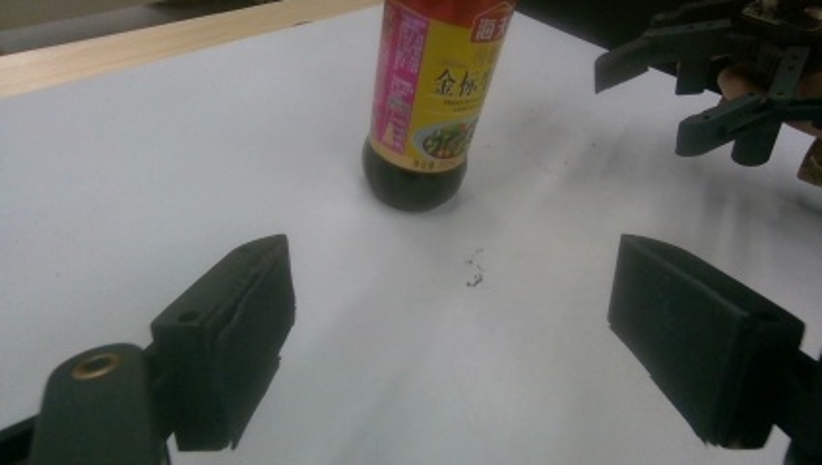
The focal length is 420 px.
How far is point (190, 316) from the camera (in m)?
0.066
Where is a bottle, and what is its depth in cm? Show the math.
Location: (427, 107)
Endpoints: (375, 94), (481, 109)
Size in pixels = √((481 − 375)² + (109 − 94)²) = 107 px
Physical size ≈ 5.6 cm
Distance from the camera = focal length × physical size ÷ size in pixels = 420 × 5.6 ÷ 107 = 22.0 cm
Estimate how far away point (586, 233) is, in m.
0.281
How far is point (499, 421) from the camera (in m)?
0.185
